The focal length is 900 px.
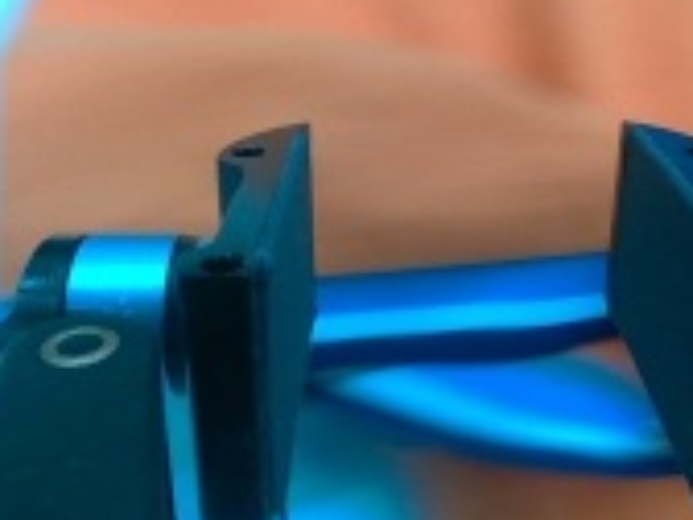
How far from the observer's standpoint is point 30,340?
2.92 inches

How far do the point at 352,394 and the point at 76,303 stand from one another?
0.206ft

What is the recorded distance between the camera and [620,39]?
7.39 inches

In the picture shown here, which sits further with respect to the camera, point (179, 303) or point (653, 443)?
point (653, 443)

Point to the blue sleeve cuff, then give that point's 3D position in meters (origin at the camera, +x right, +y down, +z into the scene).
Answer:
[484, 385], at (0.021, 0.019, 0.139)

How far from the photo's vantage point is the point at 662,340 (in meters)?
0.101

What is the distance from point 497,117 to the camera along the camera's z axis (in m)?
0.175

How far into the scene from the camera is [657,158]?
0.339 ft

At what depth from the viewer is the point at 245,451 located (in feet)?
0.284

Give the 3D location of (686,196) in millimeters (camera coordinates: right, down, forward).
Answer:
(36, -7, 93)

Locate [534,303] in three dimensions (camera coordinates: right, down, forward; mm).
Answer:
(29, 7, 137)

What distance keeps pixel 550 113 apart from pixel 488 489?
7.3 cm

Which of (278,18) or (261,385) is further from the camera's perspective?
(278,18)

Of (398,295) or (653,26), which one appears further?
(653,26)

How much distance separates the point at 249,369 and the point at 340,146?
0.321 ft

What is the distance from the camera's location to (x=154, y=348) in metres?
0.073

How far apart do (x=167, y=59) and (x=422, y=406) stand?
0.091 metres

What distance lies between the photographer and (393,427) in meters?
0.145
